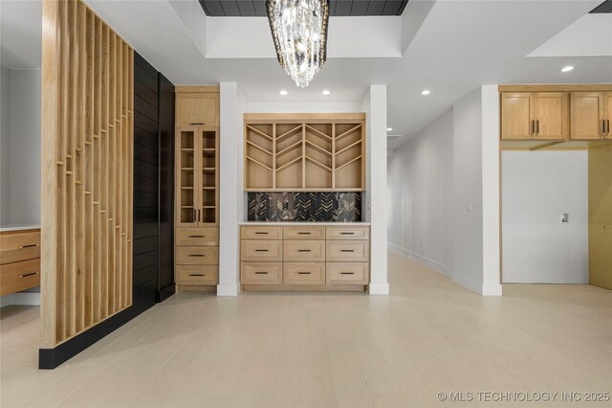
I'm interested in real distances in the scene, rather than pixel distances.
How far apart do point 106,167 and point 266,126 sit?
104 inches

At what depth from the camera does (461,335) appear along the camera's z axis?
2.98m

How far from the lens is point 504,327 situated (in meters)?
3.21

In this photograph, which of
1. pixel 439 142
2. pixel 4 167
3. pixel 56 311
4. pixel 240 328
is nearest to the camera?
pixel 56 311

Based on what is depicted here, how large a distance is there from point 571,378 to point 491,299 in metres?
2.09

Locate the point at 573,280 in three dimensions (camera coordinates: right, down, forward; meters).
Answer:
(3.94, 1.12, 5.08)

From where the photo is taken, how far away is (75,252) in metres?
2.54

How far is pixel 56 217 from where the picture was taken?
2.39 metres

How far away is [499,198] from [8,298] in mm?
6019

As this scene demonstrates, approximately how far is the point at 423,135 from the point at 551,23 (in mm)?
4071

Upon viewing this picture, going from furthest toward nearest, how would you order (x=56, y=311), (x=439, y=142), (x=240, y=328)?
(x=439, y=142)
(x=240, y=328)
(x=56, y=311)

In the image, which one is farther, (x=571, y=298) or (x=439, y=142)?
(x=439, y=142)

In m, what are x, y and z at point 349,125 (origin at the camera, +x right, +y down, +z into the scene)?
(0.66, -1.19, 5.26)

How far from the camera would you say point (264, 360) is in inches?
97.0

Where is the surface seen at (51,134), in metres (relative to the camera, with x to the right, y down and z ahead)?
(-1.75, -0.48, 2.36)

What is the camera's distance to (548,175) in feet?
16.8

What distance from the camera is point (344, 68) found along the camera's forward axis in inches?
157

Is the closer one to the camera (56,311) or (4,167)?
(56,311)

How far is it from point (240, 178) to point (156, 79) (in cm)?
156

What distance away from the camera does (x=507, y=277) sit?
5133mm

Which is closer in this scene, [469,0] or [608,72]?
[469,0]

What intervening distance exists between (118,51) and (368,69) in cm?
262

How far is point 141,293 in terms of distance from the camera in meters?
3.65
